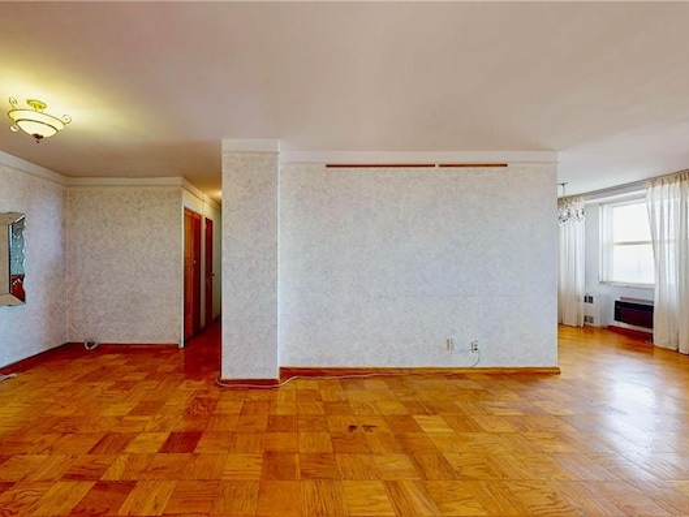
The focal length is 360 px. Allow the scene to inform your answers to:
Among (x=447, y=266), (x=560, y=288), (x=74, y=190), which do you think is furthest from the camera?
(x=560, y=288)

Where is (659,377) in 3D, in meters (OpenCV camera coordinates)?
(3.51, 1.32, 4.11)

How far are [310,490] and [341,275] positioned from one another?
2.39 meters

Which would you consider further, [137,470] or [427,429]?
[427,429]

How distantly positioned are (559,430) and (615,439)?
0.35 m

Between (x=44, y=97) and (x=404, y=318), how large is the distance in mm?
3846

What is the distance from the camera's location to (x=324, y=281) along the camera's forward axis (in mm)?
4119

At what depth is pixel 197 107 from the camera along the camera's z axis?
2844 millimetres

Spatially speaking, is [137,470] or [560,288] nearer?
[137,470]

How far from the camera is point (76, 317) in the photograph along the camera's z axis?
16.7 ft

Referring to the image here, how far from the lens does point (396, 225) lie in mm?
4173

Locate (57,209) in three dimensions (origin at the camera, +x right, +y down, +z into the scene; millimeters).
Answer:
(-4066, -701, 4914)

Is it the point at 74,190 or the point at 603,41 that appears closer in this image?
the point at 603,41

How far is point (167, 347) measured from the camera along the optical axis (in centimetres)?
515

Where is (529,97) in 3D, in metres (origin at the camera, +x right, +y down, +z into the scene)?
(1.41, -1.24, 2.79)

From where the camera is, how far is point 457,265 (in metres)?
4.21

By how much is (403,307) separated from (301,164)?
6.67 feet

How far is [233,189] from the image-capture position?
3644 mm

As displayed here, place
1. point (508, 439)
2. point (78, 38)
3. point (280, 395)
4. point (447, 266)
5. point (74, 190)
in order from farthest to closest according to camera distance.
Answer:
point (74, 190) → point (447, 266) → point (280, 395) → point (508, 439) → point (78, 38)

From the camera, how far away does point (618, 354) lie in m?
5.05

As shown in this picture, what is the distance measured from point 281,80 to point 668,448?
3694 millimetres

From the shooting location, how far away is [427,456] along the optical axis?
7.88 feet

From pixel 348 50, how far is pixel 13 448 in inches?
135
